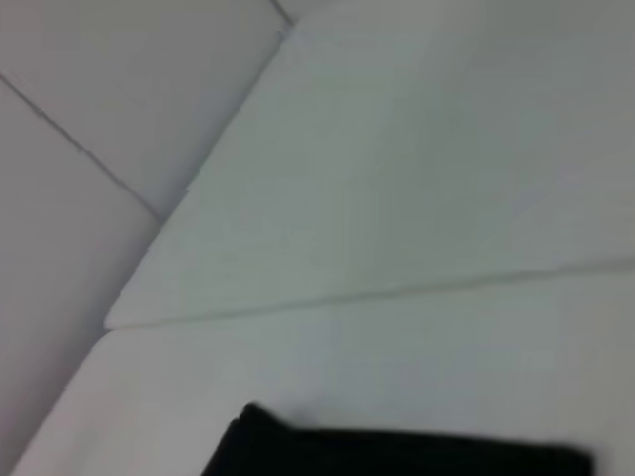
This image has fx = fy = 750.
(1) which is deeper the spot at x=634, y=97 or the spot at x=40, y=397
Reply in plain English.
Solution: The spot at x=40, y=397 lies farther out.
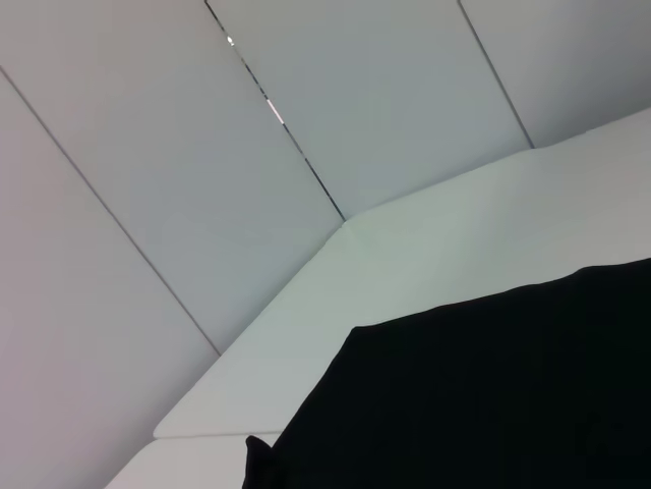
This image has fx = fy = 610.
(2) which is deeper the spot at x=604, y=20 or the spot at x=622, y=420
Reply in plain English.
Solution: The spot at x=604, y=20 lies farther out.
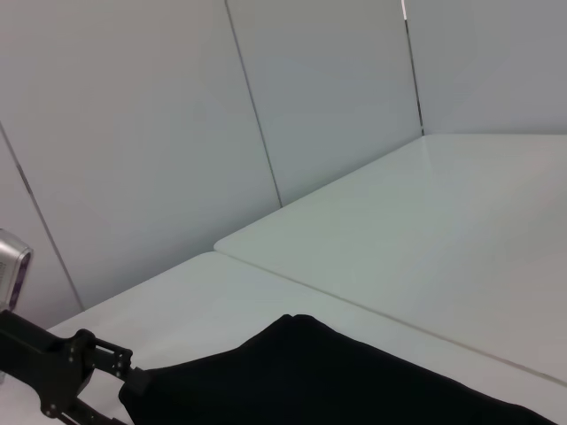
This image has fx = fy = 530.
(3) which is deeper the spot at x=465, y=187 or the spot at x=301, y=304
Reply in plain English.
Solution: The spot at x=465, y=187 lies farther out.
